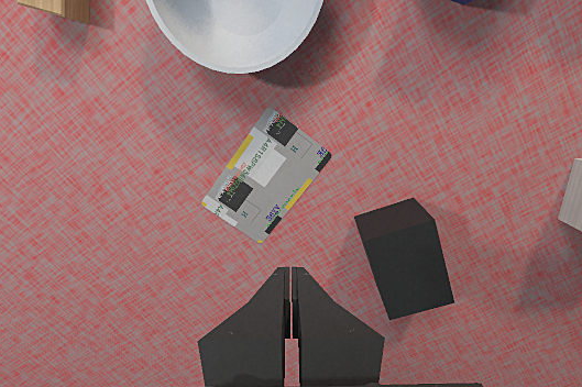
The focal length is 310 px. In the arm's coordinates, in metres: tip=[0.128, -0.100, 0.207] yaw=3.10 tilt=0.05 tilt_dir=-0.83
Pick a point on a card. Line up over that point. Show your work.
Card: at (267, 176)
Going straight down, the gripper lands at: (295, 189)
Gap right in the picture ≈ -0.019 m
Gap up in the picture ≈ 0.009 m
Picture right, in the arm's axes = (cos(yaw), sin(yaw)) = (cos(3.10), sin(3.10)) = (-0.999, 0.042)
Picture up, in the arm's axes = (-sin(yaw), cos(yaw)) = (-0.042, -0.999)
Move = gap right * picture right + gap up * picture up = -0.019 * (-0.999, 0.042) + 0.009 * (-0.042, -0.999) = (0.019, -0.010) m
Target = tip + move = (0.128, -0.100) + (0.019, -0.010) = (0.147, -0.110) m
Length of the move = sqrt(0.019^2 + (-0.010)^2) = 0.021 m
Lined up already (within 0.02 m)? 0.021 >= 0.02, so no
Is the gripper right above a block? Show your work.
Block: at (405, 258)
Going straight down, the gripper lands at: (295, 189)
Gap right in the picture ≈ 0.069 m
Gap up in the picture ≈ -0.032 m
Picture right, in the arm's axes = (cos(yaw), sin(yaw)) = (cos(3.10), sin(3.10)) = (-0.999, 0.042)
Picture up, in the arm's axes = (-sin(yaw), cos(yaw)) = (-0.042, -0.999)
Move = gap right * picture right + gap up * picture up = 0.069 * (-0.999, 0.042) + (-0.032) * (-0.042, -0.999) = (-0.068, 0.035) m
Target = tip + move = (0.128, -0.100) + (-0.068, 0.035) = (0.060, -0.065) m
Length of the move = sqrt((-0.068)^2 + 0.035^2) = 0.076 m
Lined up (within 0.02 m)? 0.076 >= 0.02, so no
